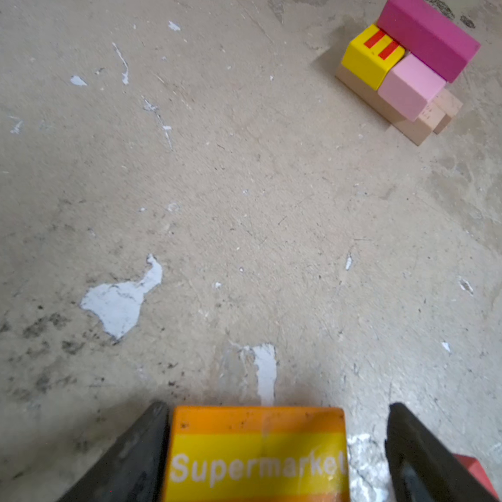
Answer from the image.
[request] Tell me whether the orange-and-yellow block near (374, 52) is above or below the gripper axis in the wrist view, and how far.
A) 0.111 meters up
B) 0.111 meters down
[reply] A) 0.111 meters up
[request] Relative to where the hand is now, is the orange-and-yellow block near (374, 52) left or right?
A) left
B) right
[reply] B) right
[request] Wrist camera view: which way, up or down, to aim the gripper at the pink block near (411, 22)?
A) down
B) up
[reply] B) up
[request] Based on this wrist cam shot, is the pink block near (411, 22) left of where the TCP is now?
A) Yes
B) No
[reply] B) No
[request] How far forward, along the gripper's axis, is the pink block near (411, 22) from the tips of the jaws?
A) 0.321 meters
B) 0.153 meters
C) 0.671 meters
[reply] B) 0.153 meters
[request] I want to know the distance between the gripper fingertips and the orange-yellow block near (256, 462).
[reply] 0.014 meters
